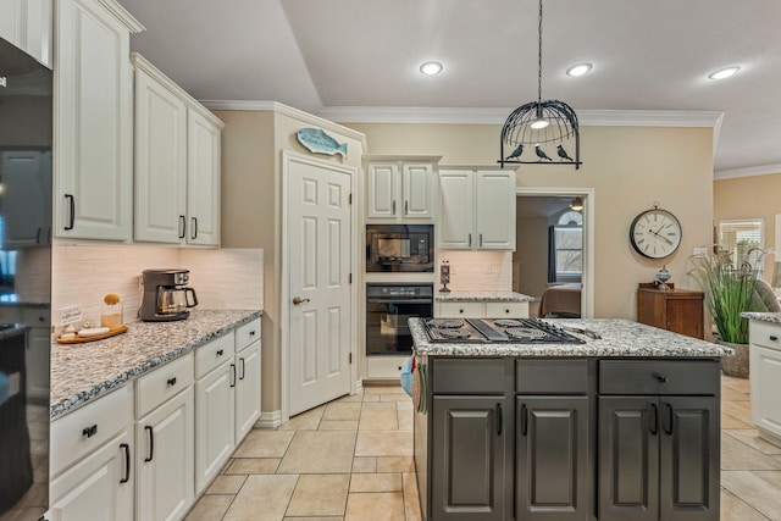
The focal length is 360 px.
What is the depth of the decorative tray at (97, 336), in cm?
176.3
